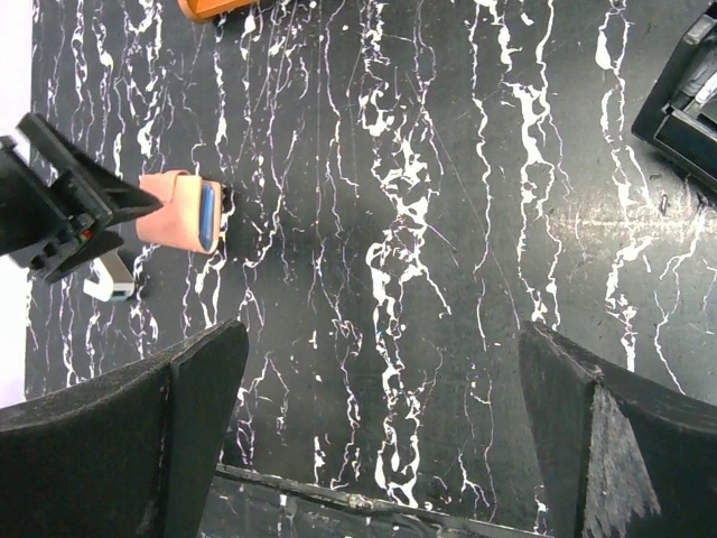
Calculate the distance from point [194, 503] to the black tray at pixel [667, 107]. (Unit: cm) ~29.5 cm
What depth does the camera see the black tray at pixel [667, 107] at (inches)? I'd say 10.2 in.
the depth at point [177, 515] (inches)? It's 4.1 in away.
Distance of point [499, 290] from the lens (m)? Maybe 0.354 m.
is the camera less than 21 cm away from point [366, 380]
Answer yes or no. No
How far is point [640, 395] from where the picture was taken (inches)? 3.2 in or so.
